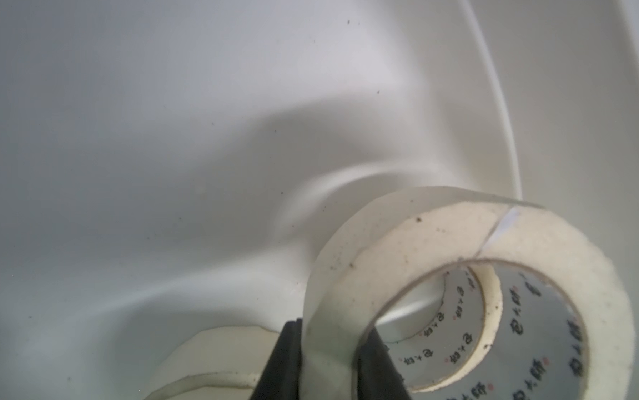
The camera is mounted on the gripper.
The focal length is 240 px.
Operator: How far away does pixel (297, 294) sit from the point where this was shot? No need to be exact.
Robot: 16 centimeters.
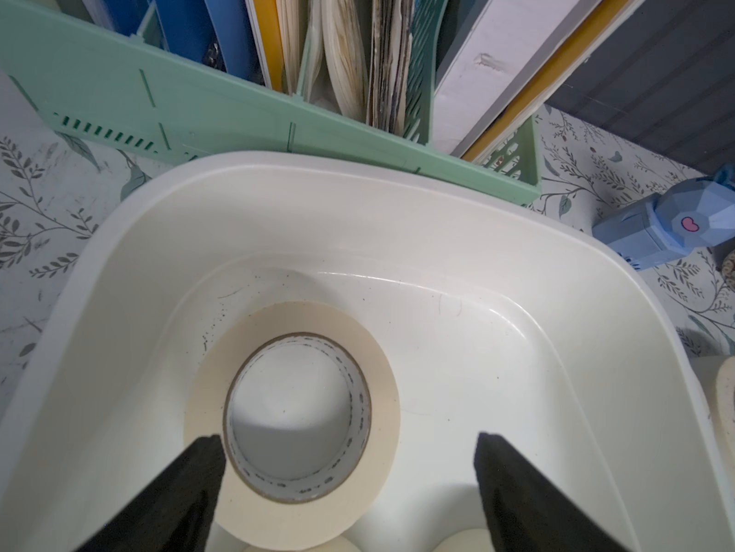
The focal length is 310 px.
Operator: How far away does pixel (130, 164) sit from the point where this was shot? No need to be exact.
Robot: 21 centimeters.
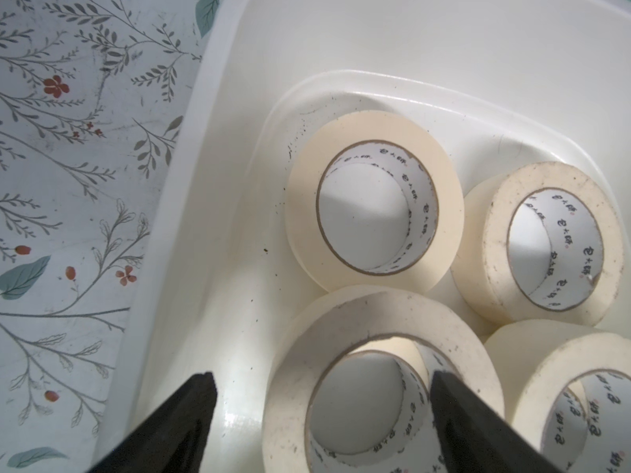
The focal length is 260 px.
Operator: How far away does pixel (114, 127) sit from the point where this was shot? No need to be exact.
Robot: 19 centimeters.
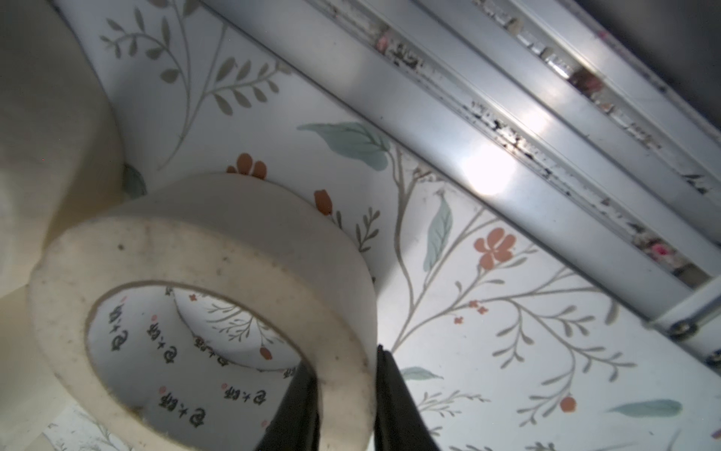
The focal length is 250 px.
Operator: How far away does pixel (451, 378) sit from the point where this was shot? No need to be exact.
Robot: 12 centimeters.
